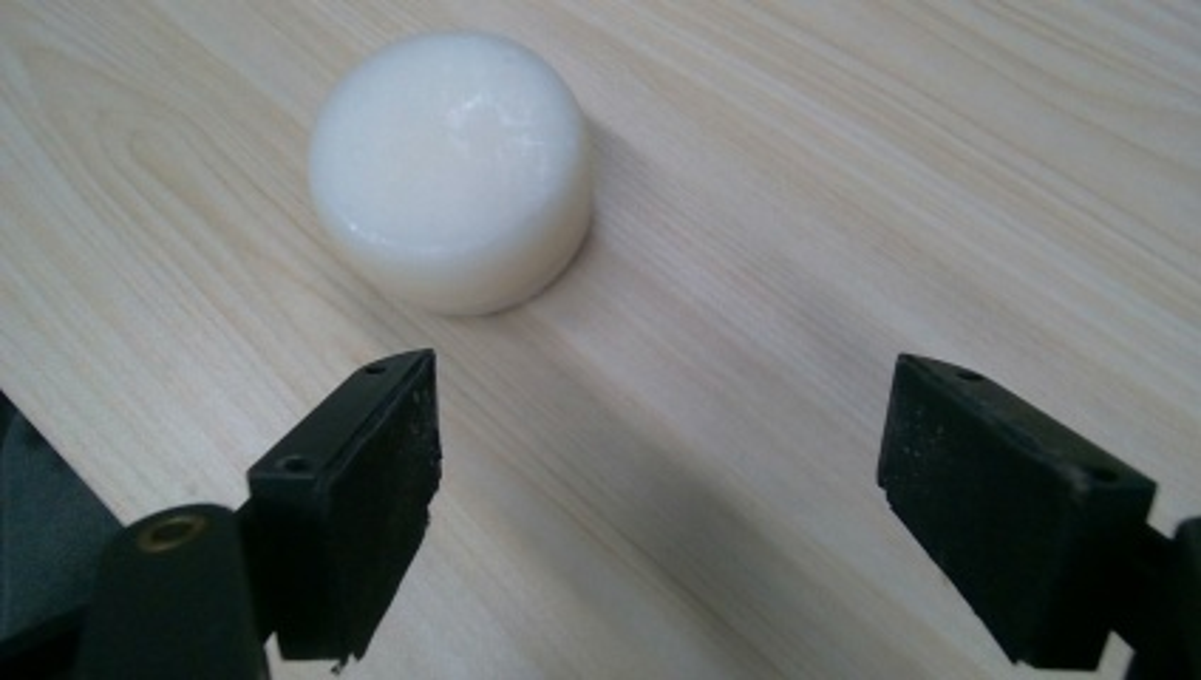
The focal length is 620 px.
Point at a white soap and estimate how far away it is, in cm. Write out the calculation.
Position in the image: (451, 168)
Endpoints: (310, 175), (593, 175)
Span in pixels = 593 - 310 = 283 px
Actual span ≈ 6.4 cm
Distance from the camera = focal length · actual span / span in pixels = 620 · 6.4 / 283 = 14.0 cm
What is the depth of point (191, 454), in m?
0.157
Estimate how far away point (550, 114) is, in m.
0.140
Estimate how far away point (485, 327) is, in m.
0.163
